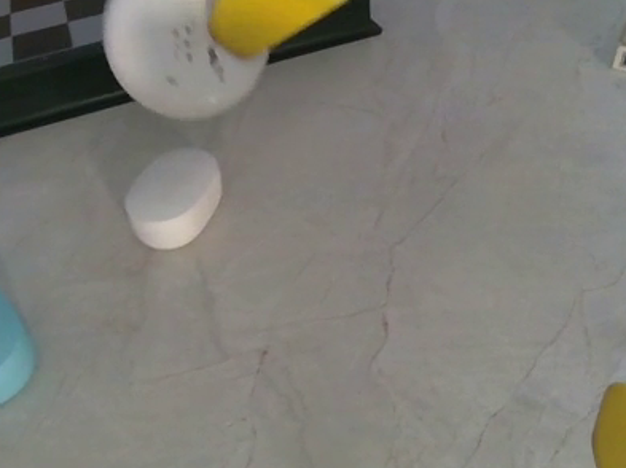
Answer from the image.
- distance from camera to point 606,88?
- 39.6 cm
- Let me know the depth of point 187,276.
- 30.6 cm
- Looking at this photo, what's the depth of point 564,234?
- 31.2 cm
- Judging from the image, how far is point 187,276 from point 606,88?
- 28.4 cm
- From this vantage point, how far off is point 419,124?
- 38.1 cm
